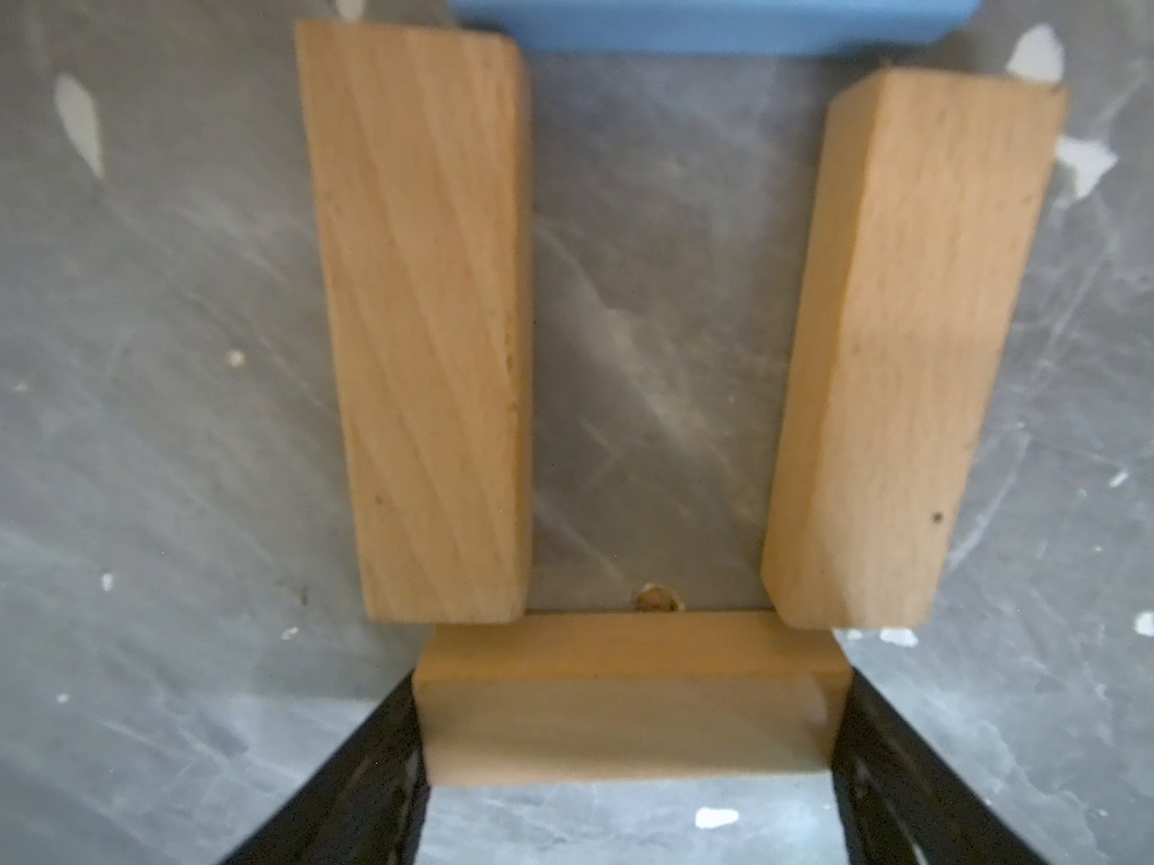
(1) What's the overall length of the crosswise tan wooden block at pixel <627, 695>? (Unit: m)
Solution: Somewhere around 0.073 m.
(2) What's the range from the camera to the crosswise tan wooden block at pixel <627, 695>? (Unit: m)
Solution: 0.080 m, roughly.
